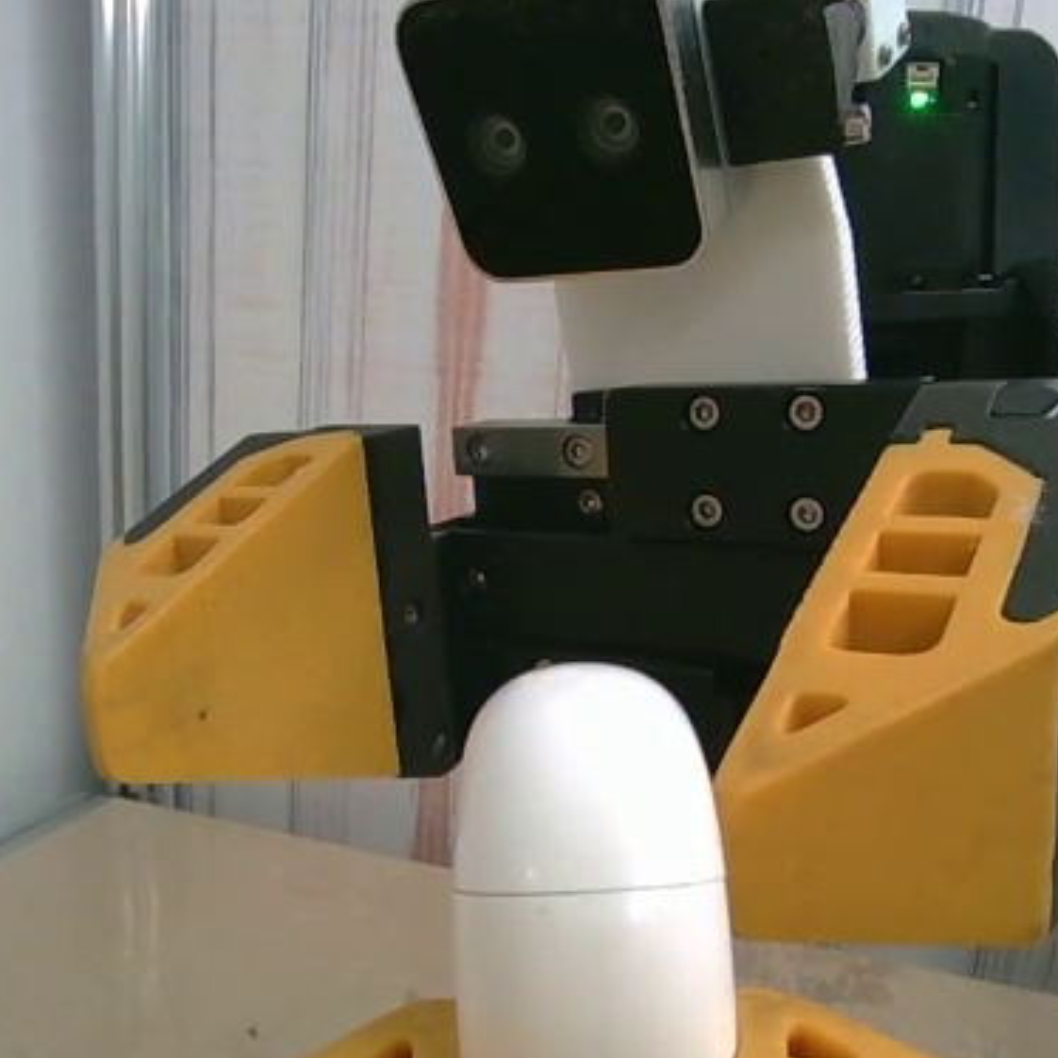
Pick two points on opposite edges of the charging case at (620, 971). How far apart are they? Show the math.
True size ≈ 1.9 cm
Endpoints: (454, 971), (734, 971)
Size in the image = 734 − 454 = 280 px
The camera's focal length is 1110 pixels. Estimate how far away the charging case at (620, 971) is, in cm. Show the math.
Distance from the camera = focal length × true size ÷ size in the image = 1110 × 1.9 ÷ 280 = 7.5 cm
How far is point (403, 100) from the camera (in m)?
0.738
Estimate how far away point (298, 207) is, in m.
0.771
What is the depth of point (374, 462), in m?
0.173
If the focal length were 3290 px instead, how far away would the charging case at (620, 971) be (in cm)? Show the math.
Distance from the camera = focal length × true size ÷ size in the image = 3290 × 1.9 ÷ 280 = 22.3 cm
